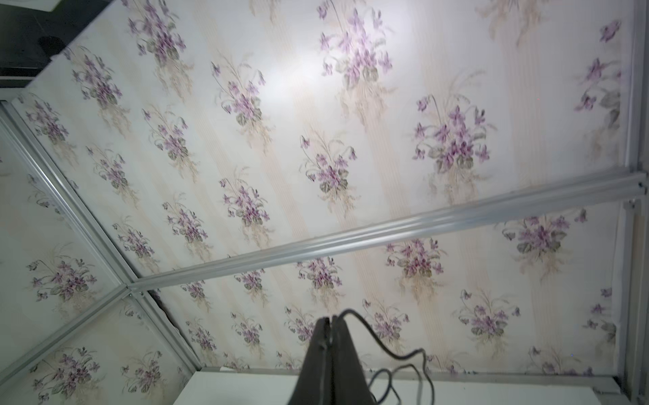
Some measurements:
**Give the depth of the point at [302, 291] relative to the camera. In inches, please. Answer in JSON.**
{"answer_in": 23.9}

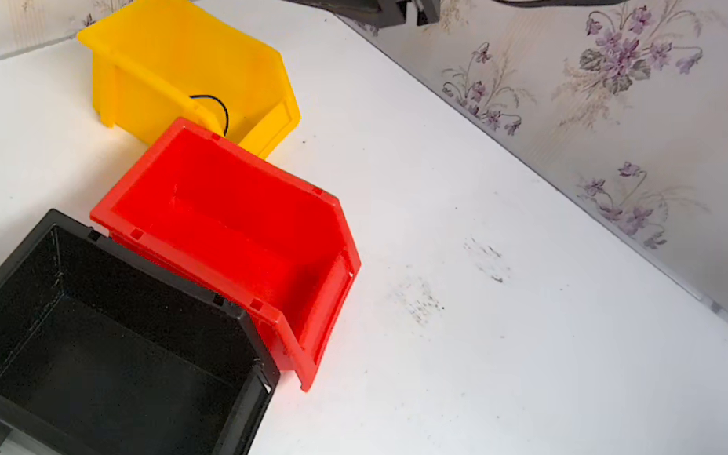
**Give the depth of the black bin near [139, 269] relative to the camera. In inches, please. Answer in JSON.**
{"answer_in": 11.9}

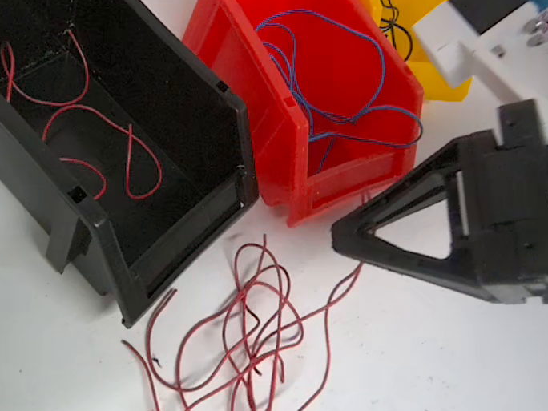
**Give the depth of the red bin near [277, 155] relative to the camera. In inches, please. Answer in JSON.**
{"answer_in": 14.1}

